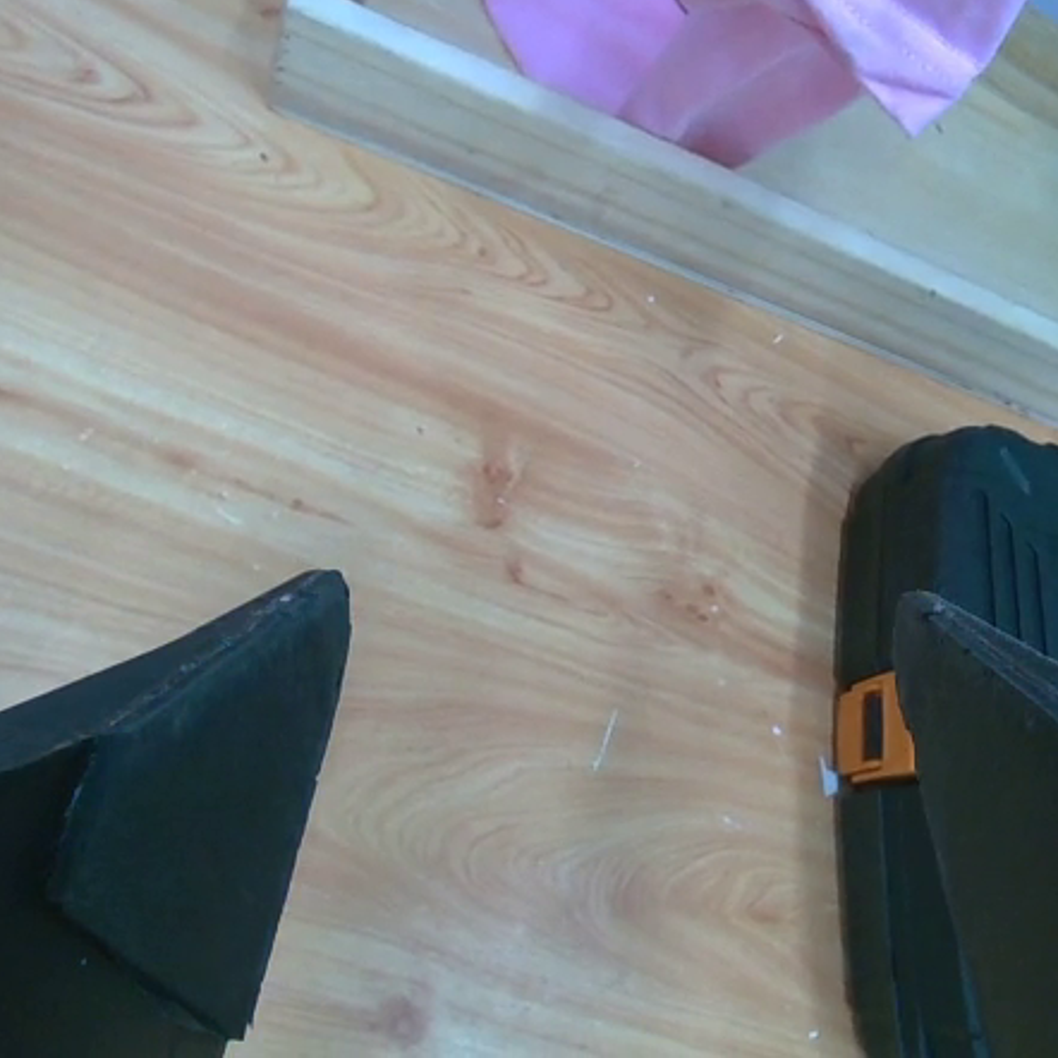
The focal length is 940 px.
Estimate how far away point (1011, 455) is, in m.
0.366
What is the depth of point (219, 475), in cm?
29.7
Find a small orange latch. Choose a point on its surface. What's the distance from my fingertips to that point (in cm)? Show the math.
Where the fingertips would meet: pixel (618, 608), depth ≈ 14.9 cm
Small orange latch: pixel (877, 752), depth ≈ 33.0 cm
Ahead = object depth − fingertip depth = 33.0 − 14.9 = 18.1 cm
Right of the fingertips ≈ 9.1 cm
Down from the fingertips ≈ 7.4 cm
Distance = √(ahead² + right² + down²) = √(18.1² + 9.1² + 7.4²) = 21.6 cm
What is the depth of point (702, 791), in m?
0.332
